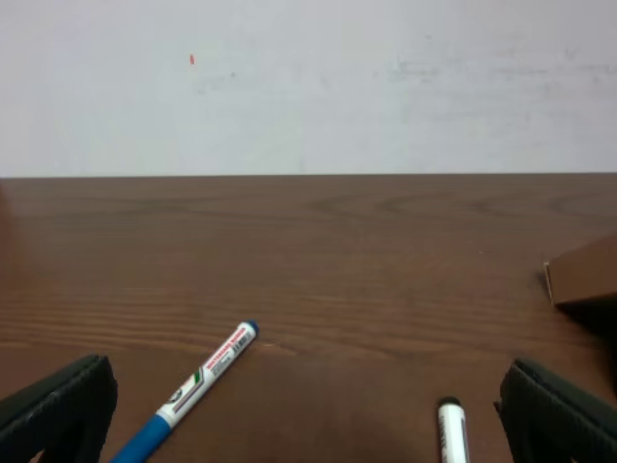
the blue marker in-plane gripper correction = left 93 mm, then down 154 mm
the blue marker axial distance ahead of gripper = 108 mm
